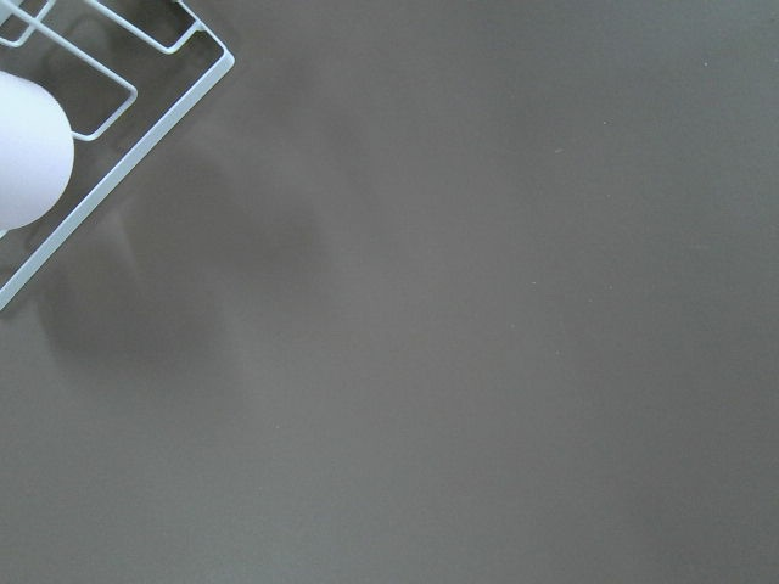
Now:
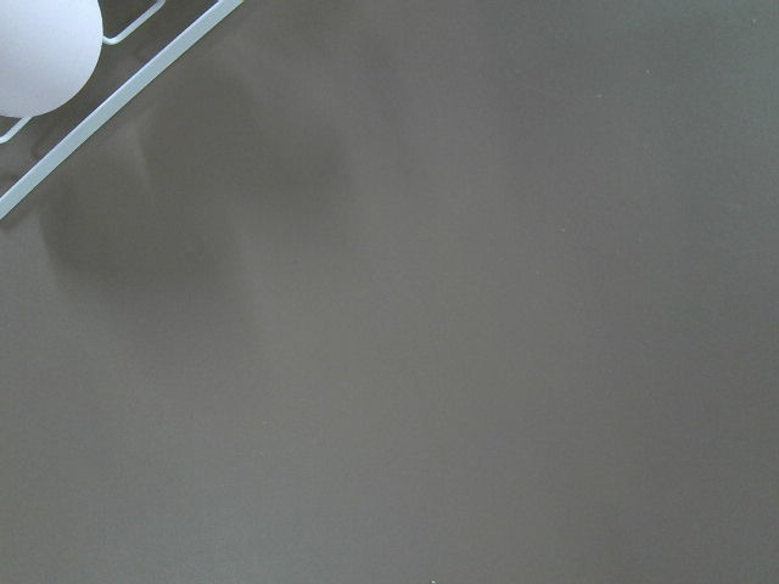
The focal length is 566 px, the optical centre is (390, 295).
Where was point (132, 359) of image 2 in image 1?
[131, 433]
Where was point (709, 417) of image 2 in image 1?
[691, 456]
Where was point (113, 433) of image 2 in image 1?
[118, 505]
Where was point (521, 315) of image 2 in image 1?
[498, 368]
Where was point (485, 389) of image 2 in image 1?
[468, 442]
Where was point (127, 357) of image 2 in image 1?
[126, 431]
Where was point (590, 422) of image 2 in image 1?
[574, 468]
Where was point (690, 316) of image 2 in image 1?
[665, 358]
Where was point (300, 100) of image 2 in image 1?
[271, 177]
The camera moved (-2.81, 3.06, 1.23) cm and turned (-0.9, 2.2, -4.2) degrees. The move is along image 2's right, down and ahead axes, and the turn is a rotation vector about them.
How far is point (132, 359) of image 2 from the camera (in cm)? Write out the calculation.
Same point in image 1: (131, 433)
Lens distortion: small
With the camera's turn undone = (131, 433) rotated by (0.9, -2.2, 4.2) degrees = (96, 406)
Parallax in y = 406 - 359 = 47 px
Pixels from centre = 406 - 295 = 111 px
Depth = (focal length · move down - pixels from centre · move ahead) / parallax = (566 · 3.06 - 111 · 1.23) / 47 = (1731.96 - 136.53) / 47 = 1595.43 / 47 = 33.9 cm
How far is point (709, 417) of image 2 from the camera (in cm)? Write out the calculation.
Same point in image 1: (691, 456)
Lens distortion: small
With the camera's turn undone = (691, 456) rotated by (0.9, -2.2, 4.2) degrees = (651, 464)
Parallax in x = 651 - 709 = -58 px
Pixels from centre = 651 - 390 = 261 px
Depth = (focal length · move right - pixels from centre · move ahead) / parallax = (566 · (-2.81) - 261 · 1.23) / (-58) = (-1590.46 - 321.03) / (-58) = -1911.49 / (-58) = 33.0 cm
